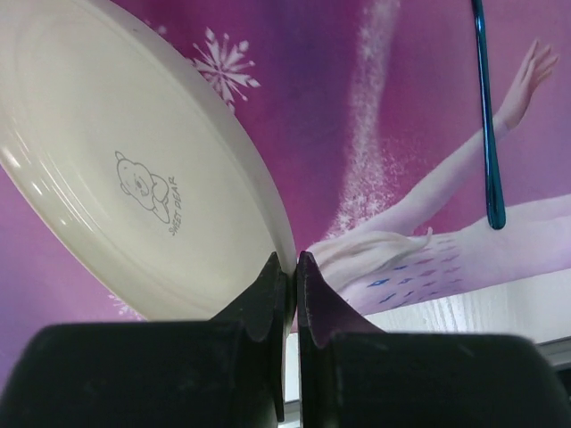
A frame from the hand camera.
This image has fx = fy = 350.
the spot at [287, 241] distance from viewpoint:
142 mm
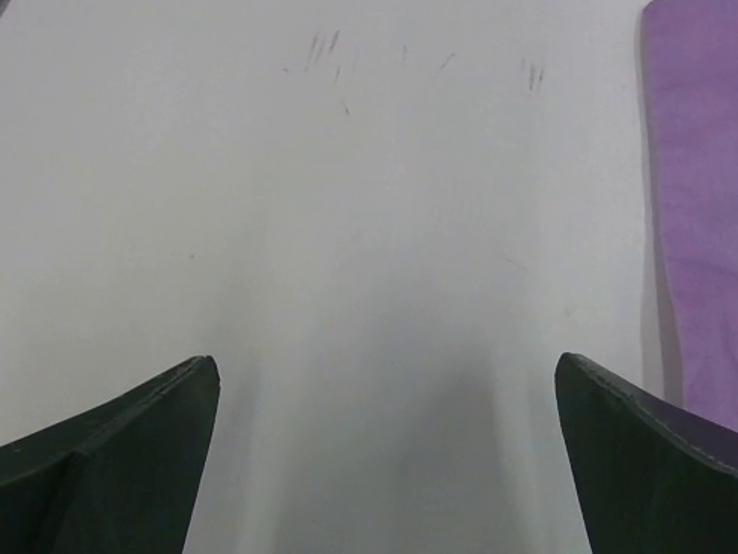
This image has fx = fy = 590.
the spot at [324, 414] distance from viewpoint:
185 mm
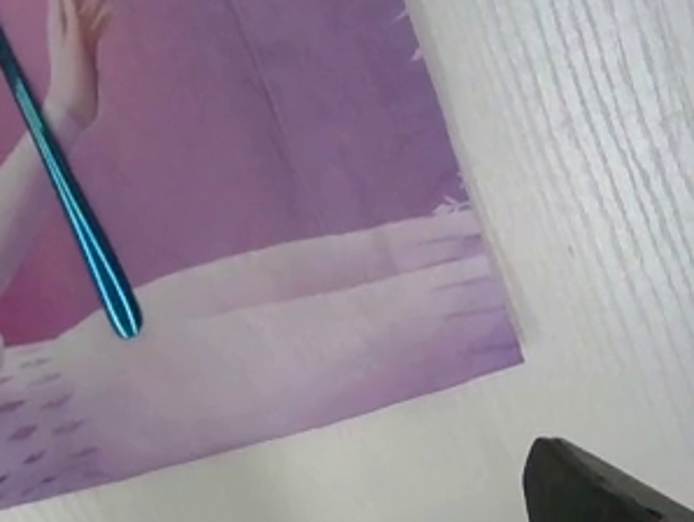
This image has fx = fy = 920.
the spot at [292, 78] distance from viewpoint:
275 mm
